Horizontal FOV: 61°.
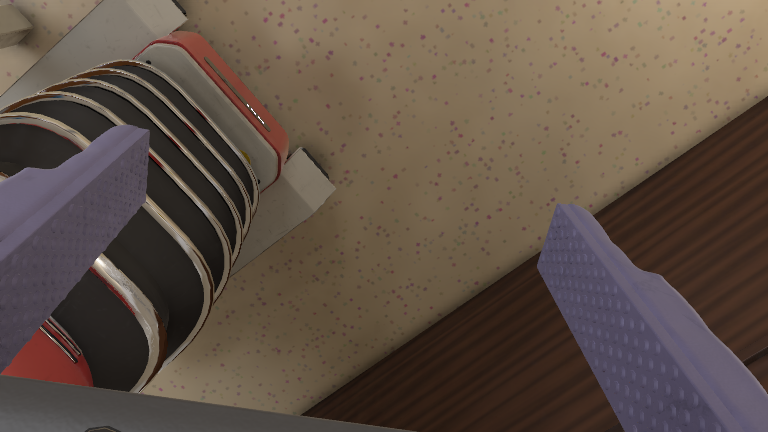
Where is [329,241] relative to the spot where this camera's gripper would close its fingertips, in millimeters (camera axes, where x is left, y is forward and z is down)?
(108, 1197, 60)

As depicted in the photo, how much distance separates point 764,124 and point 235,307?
1148 millimetres

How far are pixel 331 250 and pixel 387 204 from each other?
0.16m

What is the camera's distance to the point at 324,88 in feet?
4.20

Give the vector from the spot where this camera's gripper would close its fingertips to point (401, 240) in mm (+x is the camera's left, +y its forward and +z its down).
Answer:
(-48, 1201, 58)

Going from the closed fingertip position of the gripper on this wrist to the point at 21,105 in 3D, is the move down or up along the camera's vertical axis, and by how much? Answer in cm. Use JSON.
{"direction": "up", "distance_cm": 12.7}

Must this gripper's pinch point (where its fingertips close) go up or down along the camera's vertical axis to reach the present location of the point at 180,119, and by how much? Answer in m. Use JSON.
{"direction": "up", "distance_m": 0.136}

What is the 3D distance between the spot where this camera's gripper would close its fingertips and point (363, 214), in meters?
1.18

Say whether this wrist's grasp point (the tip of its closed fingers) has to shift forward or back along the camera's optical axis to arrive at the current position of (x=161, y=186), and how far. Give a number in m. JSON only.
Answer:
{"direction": "forward", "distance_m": 0.593}

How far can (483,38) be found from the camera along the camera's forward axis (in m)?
1.25

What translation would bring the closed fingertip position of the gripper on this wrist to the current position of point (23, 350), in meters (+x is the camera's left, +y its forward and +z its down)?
(0.307, 0.363, 0.123)

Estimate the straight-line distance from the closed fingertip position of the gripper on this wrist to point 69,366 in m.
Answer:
0.51

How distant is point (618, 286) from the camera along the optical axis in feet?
0.52

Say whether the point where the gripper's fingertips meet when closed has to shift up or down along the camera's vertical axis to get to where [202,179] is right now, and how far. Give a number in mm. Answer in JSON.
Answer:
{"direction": "up", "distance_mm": 46}

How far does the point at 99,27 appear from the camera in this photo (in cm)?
107.6

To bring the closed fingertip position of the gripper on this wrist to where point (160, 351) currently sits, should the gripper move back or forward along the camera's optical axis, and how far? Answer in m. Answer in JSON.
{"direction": "forward", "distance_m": 0.511}

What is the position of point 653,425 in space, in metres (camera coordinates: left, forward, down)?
(-0.055, 0.134, 0.043)

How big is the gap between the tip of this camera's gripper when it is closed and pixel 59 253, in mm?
91

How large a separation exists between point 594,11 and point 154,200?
0.90 m

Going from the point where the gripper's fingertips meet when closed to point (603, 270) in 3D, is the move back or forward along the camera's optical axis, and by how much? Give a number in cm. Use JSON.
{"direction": "back", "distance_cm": 4.0}
